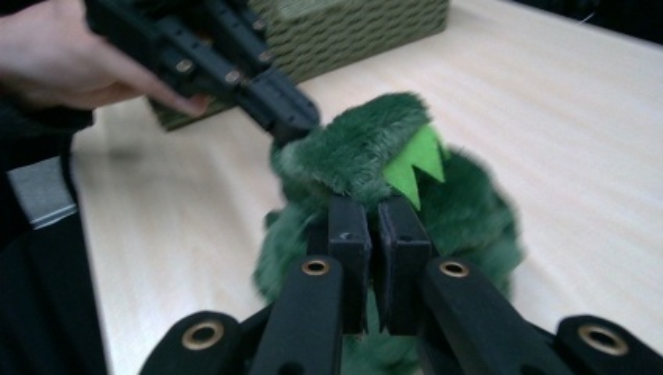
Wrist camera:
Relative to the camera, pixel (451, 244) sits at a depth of 119 mm.
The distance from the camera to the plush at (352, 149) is 110 mm.
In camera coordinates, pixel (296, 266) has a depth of 70 mm.
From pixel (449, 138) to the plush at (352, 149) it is 224 mm.
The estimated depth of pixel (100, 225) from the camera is 271 mm.
